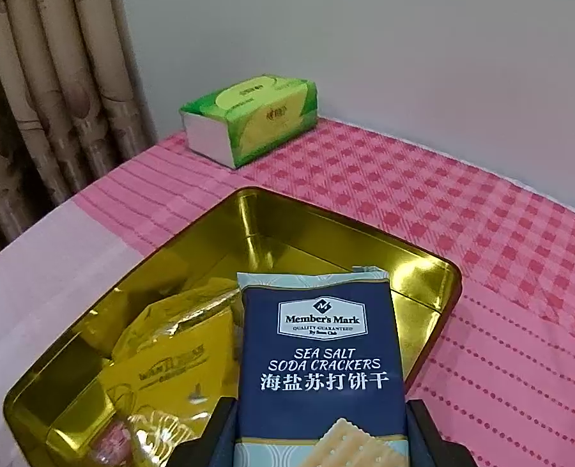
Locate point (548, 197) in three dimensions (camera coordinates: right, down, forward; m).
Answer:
(0.268, -0.049, 0.345)

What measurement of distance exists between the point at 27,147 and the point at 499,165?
33.03 inches

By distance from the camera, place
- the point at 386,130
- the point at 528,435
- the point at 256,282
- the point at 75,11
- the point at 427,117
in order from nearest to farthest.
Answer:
the point at 256,282 → the point at 528,435 → the point at 427,117 → the point at 386,130 → the point at 75,11

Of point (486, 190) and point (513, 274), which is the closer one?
point (513, 274)

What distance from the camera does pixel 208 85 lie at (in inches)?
25.75

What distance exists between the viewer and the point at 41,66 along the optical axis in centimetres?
64.5

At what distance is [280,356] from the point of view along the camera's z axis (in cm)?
11.4

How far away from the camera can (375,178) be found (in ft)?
1.27

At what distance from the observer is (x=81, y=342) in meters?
0.22

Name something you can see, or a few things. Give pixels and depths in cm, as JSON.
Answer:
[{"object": "cracker pack", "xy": [323, 436], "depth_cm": 9.3}, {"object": "gold tin", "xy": [259, 232], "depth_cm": 31.8}]

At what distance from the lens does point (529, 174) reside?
35.5cm

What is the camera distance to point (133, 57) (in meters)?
0.78

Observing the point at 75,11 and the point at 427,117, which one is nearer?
the point at 427,117

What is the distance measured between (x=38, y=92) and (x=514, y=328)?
87.7 centimetres

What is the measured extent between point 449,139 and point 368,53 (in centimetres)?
13.5

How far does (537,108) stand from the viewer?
0.32m

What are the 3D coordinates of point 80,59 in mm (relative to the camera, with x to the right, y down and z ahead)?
(-444, -392, 708)

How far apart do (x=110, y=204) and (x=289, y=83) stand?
24.5 cm
